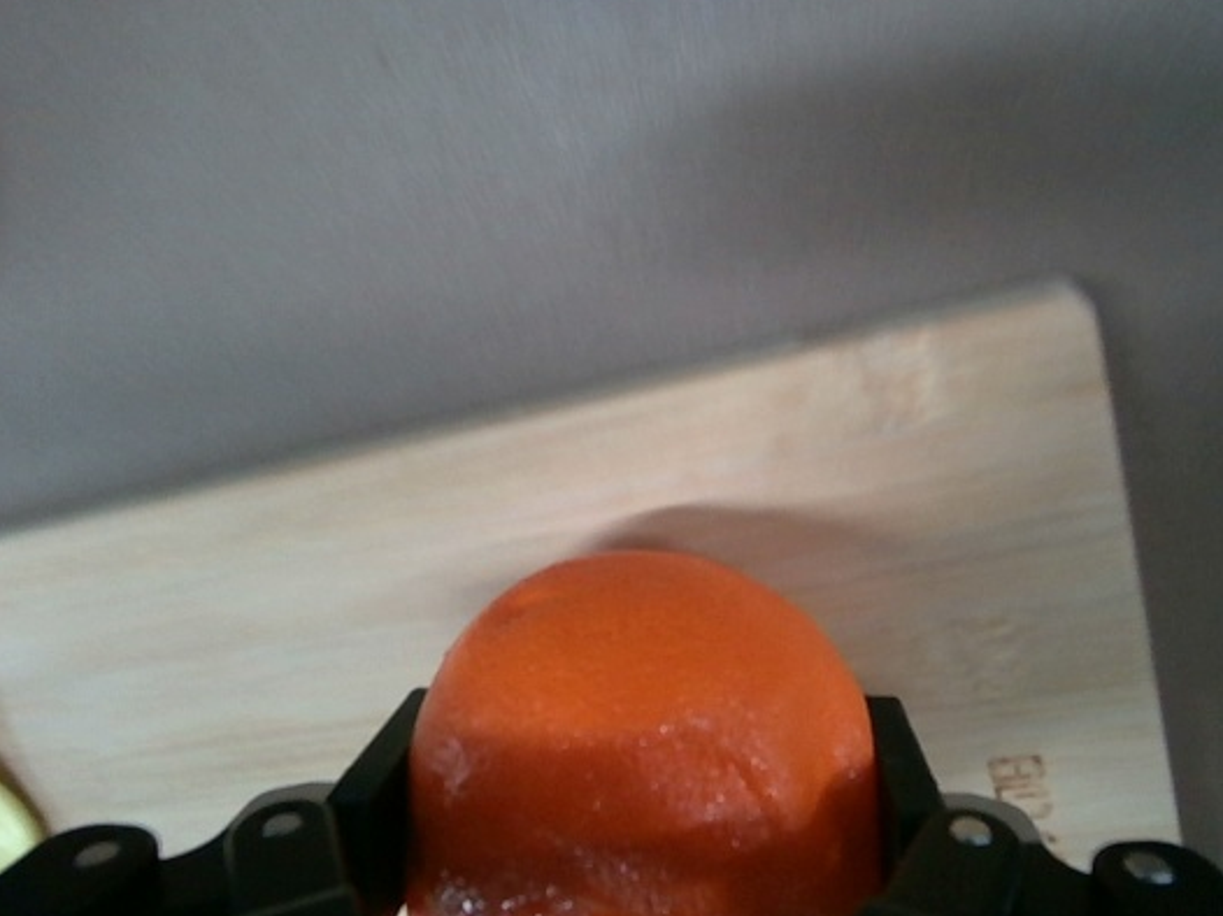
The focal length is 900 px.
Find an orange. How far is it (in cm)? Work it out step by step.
Pixel: (645, 754)
Opposite edges: (410, 760), (873, 760)
Size in pixels = 873 - 410 = 463 px
Physical size ≈ 6.6 cm
Depth = focal length * physical size / size in pixels = 900 * 6.6 / 463 = 12.8 cm
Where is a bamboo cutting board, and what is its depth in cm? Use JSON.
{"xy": [175, 656], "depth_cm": 20.1}
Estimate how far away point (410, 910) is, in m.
0.125
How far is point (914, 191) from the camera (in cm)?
15.4
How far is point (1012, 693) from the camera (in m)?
0.170
